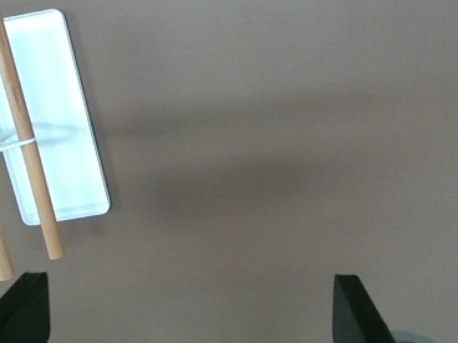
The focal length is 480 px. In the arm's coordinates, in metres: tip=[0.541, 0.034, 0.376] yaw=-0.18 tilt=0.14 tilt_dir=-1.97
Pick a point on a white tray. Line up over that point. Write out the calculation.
White tray: at (39, 39)
Spot straight below the gripper: (225, 81)
Error right in the image ≈ -0.201 m
Error up in the image ≈ 0.051 m
Image right, in the arm's axes = (cos(yaw), sin(yaw)) = (cos(-0.18), sin(-0.18)) = (0.984, -0.179)
Image up, in the arm's axes = (-sin(yaw), cos(yaw)) = (0.179, 0.984)
Move = error right · image right + error up · image up = -0.201 · (0.984, -0.179) + 0.051 · (0.179, 0.984) = (-0.189, 0.086) m
Goal = tip + move = (0.541, 0.034) + (-0.189, 0.086) = (0.352, 0.120) m
Distance to move = √((-0.189)² + 0.086²) = 0.208 m
Lined up to begin with (within 0.02 m)? 0.208 ≥ 0.02, so no
